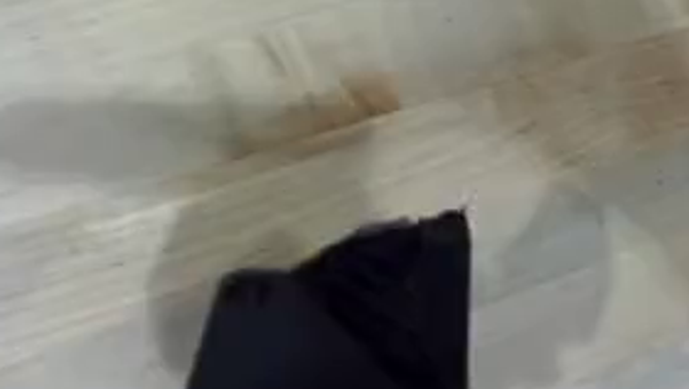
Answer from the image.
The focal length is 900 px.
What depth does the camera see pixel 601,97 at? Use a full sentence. From the lens, pixel 601,97 is about 0.398 metres away.
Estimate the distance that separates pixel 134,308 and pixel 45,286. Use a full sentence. The real-world distance between pixel 134,308 and pixel 45,286 is approximately 0.032 metres.
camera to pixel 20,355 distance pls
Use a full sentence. Measured from the camera, pixel 20,355 is 0.352 metres away.
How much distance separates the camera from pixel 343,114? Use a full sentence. Pixel 343,114 has a depth from the camera of 0.376 metres.
